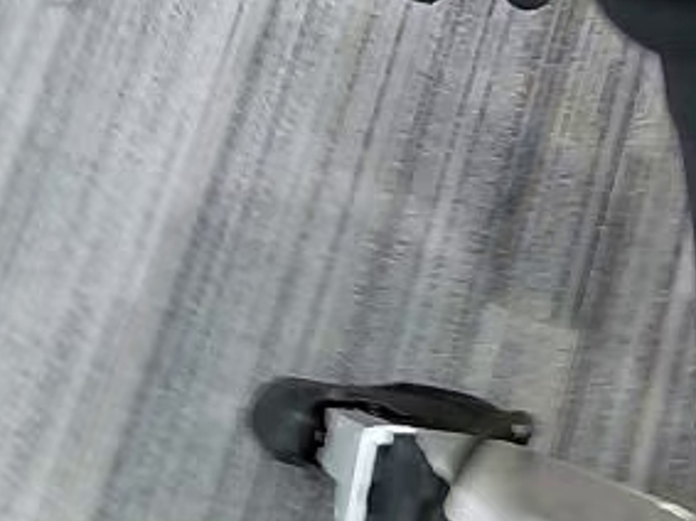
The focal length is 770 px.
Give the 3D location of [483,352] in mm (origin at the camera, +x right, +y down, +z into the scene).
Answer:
(96, 64, 546)

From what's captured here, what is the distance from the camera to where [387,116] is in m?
0.539

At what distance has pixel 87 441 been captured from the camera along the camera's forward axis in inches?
20.31

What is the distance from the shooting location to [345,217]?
0.535m

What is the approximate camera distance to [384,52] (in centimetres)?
53.8

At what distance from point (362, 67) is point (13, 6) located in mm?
240

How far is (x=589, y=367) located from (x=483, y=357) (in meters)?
0.078

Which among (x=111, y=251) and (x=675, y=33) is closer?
(x=675, y=33)

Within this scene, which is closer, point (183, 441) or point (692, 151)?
point (692, 151)

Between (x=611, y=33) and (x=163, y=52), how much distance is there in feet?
1.080

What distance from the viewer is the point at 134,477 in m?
0.519

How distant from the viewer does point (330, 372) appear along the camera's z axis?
535 millimetres

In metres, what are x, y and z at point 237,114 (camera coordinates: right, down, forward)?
(-0.077, -0.103, 0.527)

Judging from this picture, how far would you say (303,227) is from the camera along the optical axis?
53.2 centimetres

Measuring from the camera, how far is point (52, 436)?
51.4 cm

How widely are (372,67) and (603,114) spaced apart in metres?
0.177

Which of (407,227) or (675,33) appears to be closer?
(675,33)

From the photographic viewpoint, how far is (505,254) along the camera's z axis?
21.58 inches

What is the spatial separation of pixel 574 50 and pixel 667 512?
0.381 metres

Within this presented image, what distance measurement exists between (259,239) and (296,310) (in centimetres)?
5.5

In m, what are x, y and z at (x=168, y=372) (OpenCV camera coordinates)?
(-0.118, 0.072, 0.522)
